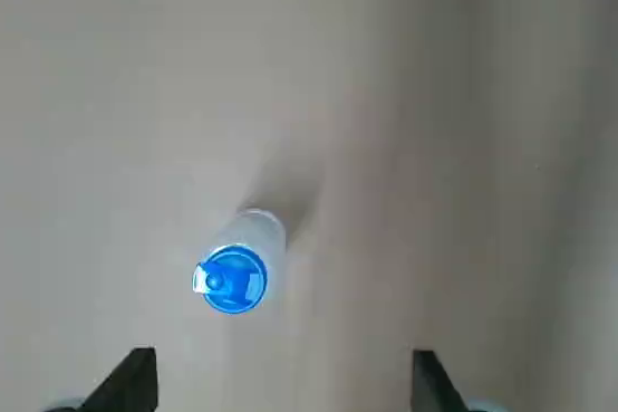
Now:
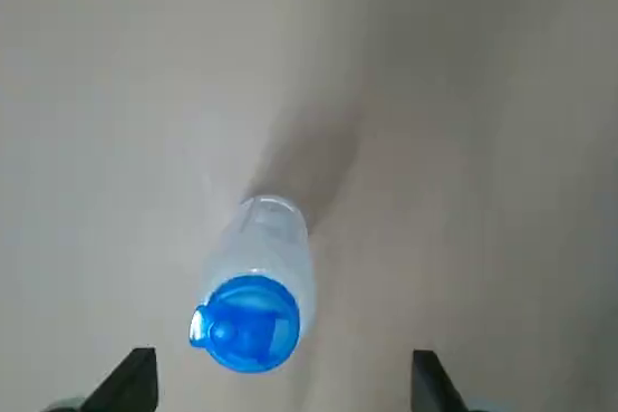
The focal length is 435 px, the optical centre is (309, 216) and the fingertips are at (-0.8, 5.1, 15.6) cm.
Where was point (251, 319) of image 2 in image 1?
[233, 273]
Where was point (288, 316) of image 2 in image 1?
[258, 272]
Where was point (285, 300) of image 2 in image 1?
[257, 263]
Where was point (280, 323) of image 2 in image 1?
[253, 277]
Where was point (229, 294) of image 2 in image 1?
[219, 256]
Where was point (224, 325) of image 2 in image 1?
[216, 277]
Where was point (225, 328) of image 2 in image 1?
[216, 279]
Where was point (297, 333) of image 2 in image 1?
[264, 286]
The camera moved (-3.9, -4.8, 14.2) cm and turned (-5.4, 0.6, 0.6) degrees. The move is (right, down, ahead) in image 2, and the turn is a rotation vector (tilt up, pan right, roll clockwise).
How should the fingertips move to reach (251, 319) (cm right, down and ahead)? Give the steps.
Same point in image 1: (233, 273)
Lens distortion: small
Without the rotation = (233, 273) rotated by (5.4, -0.6, -0.6) degrees = (229, 233)
Parallax in y = 233 - 319 = -86 px
Pixels from centre = 233 - 216 = 17 px
Depth = (focal length * move down - pixels from centre * move ahead) / parallax = (435 * (-4.8) - 17 * 14.2) / (-86) = (-2088 - 241.4) / (-86) = -2329.4 / (-86) = 27.1 cm
Right of the camera = (x - centre x) * depth / focal length = (251 - 309) * 27.1 / 435 = -3.6 cm
Down from the camera = (y - centre y) * depth / focal length = (319 - 216) * 27.1 / 435 = 6.4 cm
Offset = (right, down, depth) - fingertips = (-3.6, 6.4, 27.1) - (-0.8, 5.1, 15.6) = (-2.8, 1.3, 11.5) cm
Would closing now pinch that exact spot? no
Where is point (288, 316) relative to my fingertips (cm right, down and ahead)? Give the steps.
Same point in image 1: (258, 272)
Lens distortion: small
Without the rotation = (258, 272) rotated by (5.4, -0.6, -0.6) degrees = (254, 231)
Parallax in y = 231 - 316 = -85 px
Pixels from centre = 231 - 216 = 15 px
Depth = (focal length * move down - pixels from centre * move ahead) / parallax = (435 * (-4.8) - 15 * 14.2) / (-85) = (-2088 - 213) / (-85) = -2301 / (-85) = 27.1 cm
Right of the camera = (x - centre x) * depth / focal length = (288 - 309) * 27.1 / 435 = -1.3 cm
Down from the camera = (y - centre y) * depth / focal length = (316 - 216) * 27.1 / 435 = 6.2 cm
Offset = (right, down, depth) - fingertips = (-1.3, 6.2, 27.1) - (-0.8, 5.1, 15.6) = (-0.5, 1.1, 11.5) cm
Would closing now pinch that exact spot? no
